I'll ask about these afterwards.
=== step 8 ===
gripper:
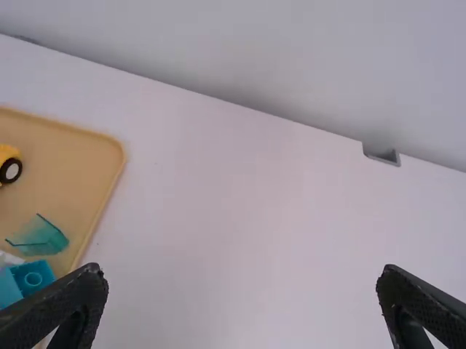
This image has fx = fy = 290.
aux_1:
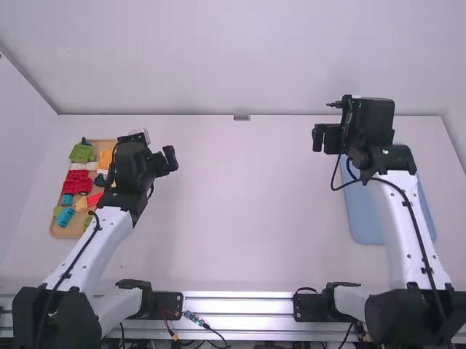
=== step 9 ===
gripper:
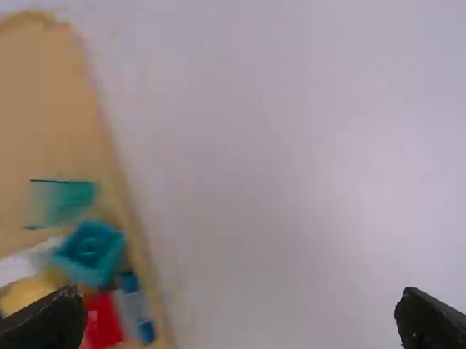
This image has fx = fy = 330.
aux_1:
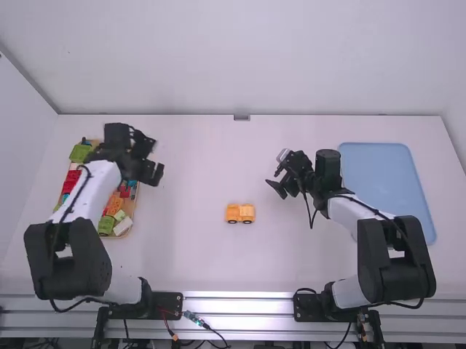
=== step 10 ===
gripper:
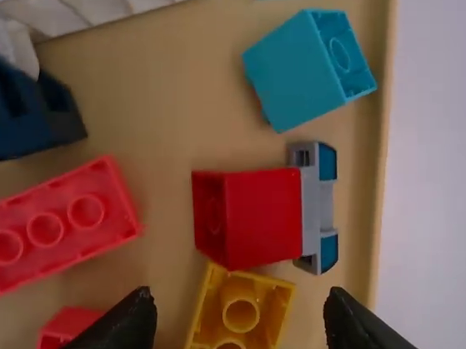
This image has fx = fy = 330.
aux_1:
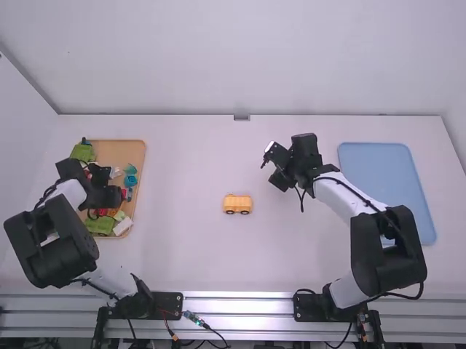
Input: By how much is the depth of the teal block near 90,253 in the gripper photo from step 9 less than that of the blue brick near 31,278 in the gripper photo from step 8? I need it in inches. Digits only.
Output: 1.4
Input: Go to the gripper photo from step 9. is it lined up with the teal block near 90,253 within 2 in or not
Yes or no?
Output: no
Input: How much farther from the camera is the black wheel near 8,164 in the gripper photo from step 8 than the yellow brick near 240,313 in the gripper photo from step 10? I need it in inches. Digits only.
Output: 6.7
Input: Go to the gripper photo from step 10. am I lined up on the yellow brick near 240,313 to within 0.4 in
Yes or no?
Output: no
